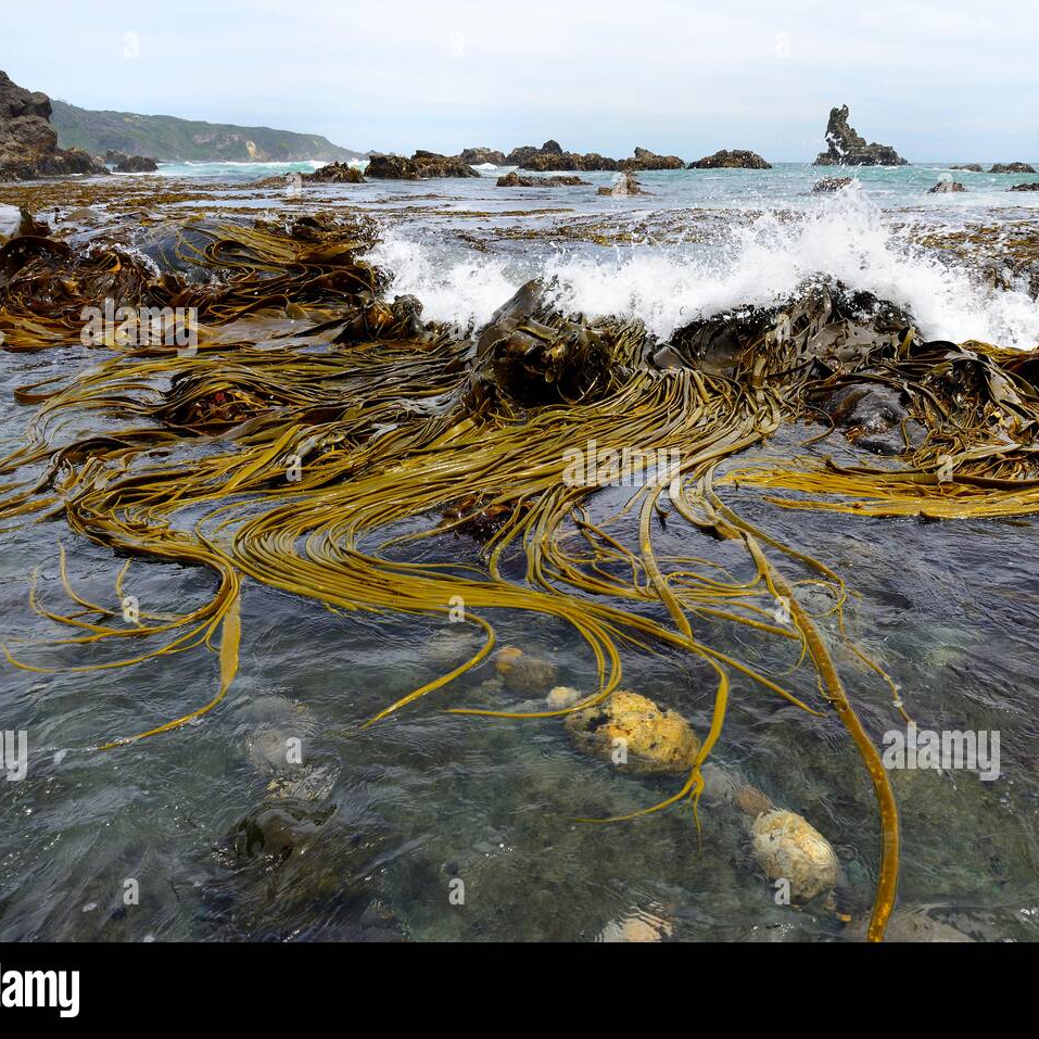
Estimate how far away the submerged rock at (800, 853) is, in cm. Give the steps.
Opposite edges: (754, 818), (833, 889)
Actual span ≈ 28.3 cm
Apparent span = √((833 − 754)² + (889 − 818)²) = 106 px
Focal length ≈ 680 px
Distance from the camera = focal length × actual span ÷ apparent span = 680 × 28.3 ÷ 106 = 181.5 cm
